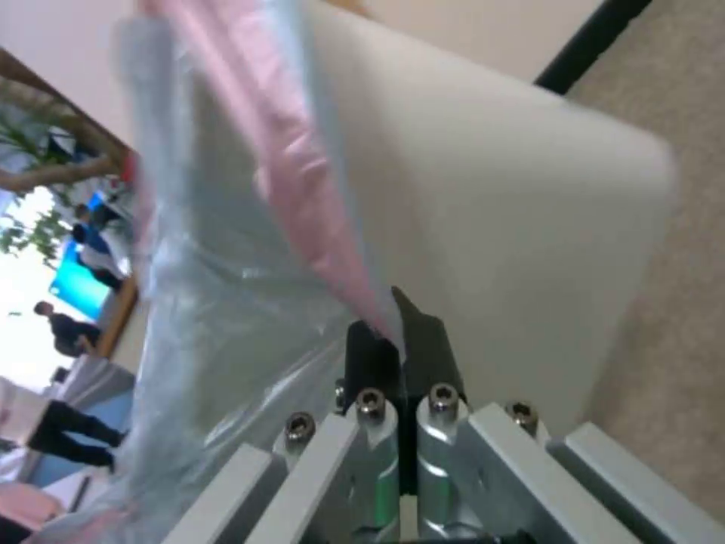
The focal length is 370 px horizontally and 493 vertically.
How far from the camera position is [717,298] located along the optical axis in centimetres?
35.4

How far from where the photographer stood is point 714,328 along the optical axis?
0.348 meters

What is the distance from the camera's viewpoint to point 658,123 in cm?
42.6

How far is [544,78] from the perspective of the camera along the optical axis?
1.810 feet

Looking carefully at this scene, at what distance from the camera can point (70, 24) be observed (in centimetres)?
51.3

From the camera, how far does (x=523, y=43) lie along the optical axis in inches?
20.53

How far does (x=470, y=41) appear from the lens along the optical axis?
51.9 cm

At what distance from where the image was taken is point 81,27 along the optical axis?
0.516 m

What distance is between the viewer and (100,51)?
1.745 ft
